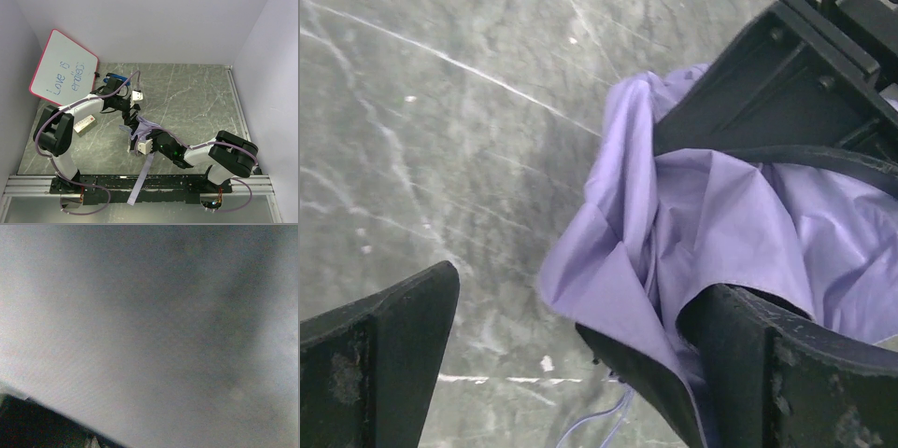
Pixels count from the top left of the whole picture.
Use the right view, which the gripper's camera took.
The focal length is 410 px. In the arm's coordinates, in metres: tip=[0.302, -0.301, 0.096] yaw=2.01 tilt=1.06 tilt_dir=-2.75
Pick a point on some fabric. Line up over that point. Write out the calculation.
Fabric: at (737, 224)
Going straight down, the gripper lands at: (571, 275)
Offset right in the image ≈ 0.054 m
Offset up in the image ≈ 0.017 m
Image right, in the arm's axes = (cos(yaw), sin(yaw)) = (cos(2.01), sin(2.01)) = (-0.425, 0.905)
Image up, in the arm's axes = (-sin(yaw), cos(yaw)) = (-0.905, -0.425)
Move = offset right * image right + offset up * image up = 0.054 * (-0.425, 0.905) + 0.017 * (-0.905, -0.425) = (-0.038, 0.042) m
Target = tip + move = (0.302, -0.301) + (-0.038, 0.042) = (0.264, -0.259) m
Distance to move = sqrt((-0.038)^2 + 0.042^2) = 0.057 m
Lined up to begin with (within 0.02 m)? 0.057 >= 0.02, so no
